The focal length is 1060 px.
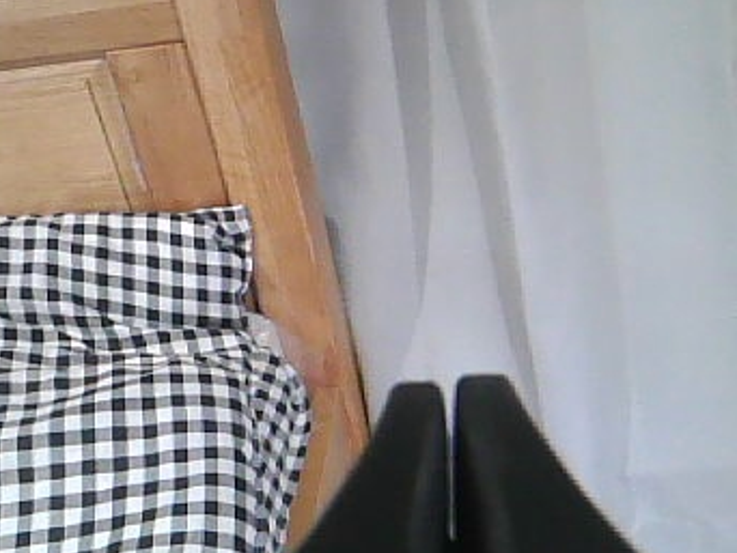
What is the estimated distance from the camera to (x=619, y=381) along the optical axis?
1.04 metres

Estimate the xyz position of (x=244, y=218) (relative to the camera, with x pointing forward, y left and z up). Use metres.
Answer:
(0.905, 0.104, 0.049)

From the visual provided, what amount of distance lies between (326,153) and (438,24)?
16.1 centimetres

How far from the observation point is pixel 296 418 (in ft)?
2.94

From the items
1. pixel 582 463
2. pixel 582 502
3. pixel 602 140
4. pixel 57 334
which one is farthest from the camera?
pixel 582 463

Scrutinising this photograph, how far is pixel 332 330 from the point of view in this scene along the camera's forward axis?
3.214 feet

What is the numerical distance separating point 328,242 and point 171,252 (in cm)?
15.0

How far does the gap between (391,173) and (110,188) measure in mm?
251

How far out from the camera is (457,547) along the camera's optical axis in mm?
104

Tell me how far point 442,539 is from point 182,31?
0.78 m

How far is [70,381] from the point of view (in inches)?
31.79

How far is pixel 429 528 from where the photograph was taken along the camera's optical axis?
0.289 ft

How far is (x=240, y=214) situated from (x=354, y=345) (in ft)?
0.68

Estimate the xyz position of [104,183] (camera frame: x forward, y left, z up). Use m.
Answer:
(0.914, 0.221, 0.079)

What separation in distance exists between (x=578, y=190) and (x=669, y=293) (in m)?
0.14

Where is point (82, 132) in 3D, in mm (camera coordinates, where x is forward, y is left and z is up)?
(887, 232, 119)

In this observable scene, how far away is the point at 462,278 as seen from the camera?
39.94 inches

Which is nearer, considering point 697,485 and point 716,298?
point 716,298

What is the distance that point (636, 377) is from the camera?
104.1 centimetres

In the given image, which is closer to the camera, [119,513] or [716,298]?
[119,513]

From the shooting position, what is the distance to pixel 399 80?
37.99 inches

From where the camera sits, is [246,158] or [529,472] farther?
[246,158]

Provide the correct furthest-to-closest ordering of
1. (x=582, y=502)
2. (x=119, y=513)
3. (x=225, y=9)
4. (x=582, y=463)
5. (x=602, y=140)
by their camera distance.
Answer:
(x=582, y=463) → (x=602, y=140) → (x=225, y=9) → (x=119, y=513) → (x=582, y=502)
